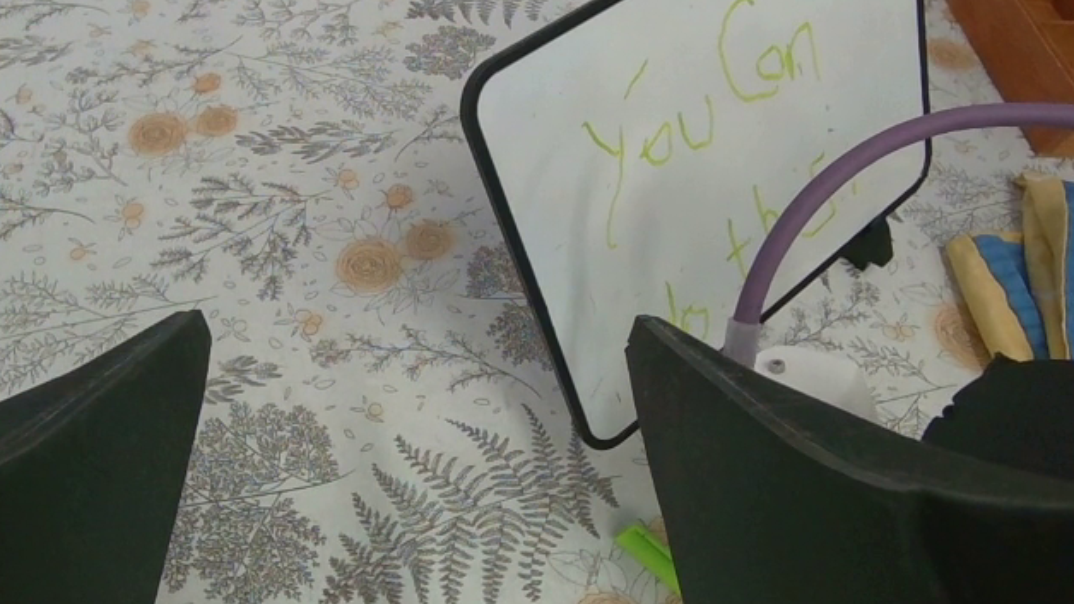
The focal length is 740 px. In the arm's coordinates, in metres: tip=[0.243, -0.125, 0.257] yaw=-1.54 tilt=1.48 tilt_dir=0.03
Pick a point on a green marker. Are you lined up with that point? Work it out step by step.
Green marker: pixel (638, 539)
Going straight down, the gripper lands at: (417, 572)
Offset right in the picture ≈ 0.109 m
Offset up in the picture ≈ 0.014 m
Picture right, in the arm's axes = (cos(yaw), sin(yaw)) = (cos(-1.54), sin(-1.54)) = (0.031, -1.000)
Picture up, in the arm's axes = (-sin(yaw), cos(yaw)) = (1.000, 0.031)
Move = offset right · picture right + offset up · picture up = 0.109 · (0.031, -1.000) + 0.014 · (1.000, 0.031) = (0.017, -0.109) m
New position = tip + move = (0.243, -0.125) + (0.017, -0.109) = (0.260, -0.234) m
Length of the move = √(0.017² + (-0.109)²) = 0.110 m
Lined up (within 0.02 m)? 0.110 ≥ 0.02, so no
